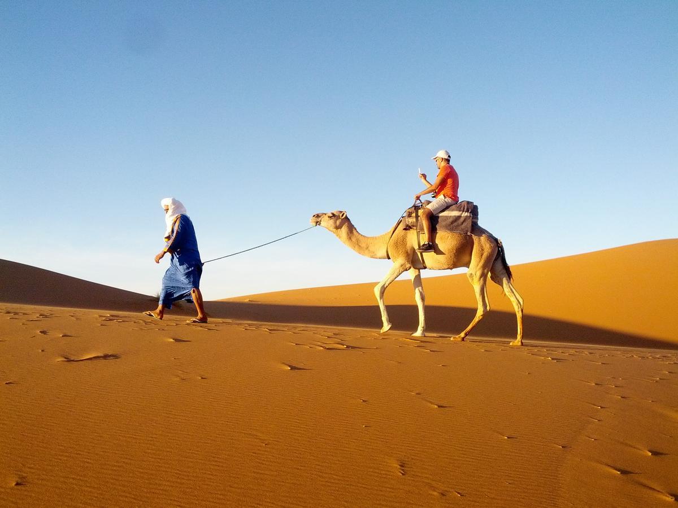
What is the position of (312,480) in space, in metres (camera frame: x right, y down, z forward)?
(-0.15, 1.26, 2.98)

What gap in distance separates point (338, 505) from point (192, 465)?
34.6 inches

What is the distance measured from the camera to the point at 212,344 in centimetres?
679

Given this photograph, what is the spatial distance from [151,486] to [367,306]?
81.2 feet

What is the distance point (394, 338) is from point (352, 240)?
3.16 m

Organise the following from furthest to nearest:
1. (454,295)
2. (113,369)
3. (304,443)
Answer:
(454,295)
(113,369)
(304,443)

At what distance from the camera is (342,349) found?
7098 millimetres

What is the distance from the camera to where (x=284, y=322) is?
21.2 m

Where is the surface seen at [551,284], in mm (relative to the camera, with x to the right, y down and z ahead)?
(12142, 1758, 30656)

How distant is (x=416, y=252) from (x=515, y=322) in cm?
1510

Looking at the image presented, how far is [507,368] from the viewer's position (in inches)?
267

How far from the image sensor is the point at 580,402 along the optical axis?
522 centimetres

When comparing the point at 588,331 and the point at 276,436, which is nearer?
the point at 276,436

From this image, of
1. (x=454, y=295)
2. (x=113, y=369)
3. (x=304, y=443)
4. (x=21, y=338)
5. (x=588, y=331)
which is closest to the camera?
(x=304, y=443)

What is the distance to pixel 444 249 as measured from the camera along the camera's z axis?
10266mm

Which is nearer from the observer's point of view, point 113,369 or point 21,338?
point 113,369

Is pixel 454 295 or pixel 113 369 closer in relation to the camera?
pixel 113 369

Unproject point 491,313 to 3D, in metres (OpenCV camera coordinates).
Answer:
(7.22, 2.82, 25.45)

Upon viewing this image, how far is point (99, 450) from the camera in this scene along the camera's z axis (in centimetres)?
314

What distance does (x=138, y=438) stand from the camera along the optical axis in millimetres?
3350

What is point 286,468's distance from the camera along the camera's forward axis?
310 centimetres

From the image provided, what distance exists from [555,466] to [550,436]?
667mm

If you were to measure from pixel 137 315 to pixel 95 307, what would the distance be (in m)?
11.7
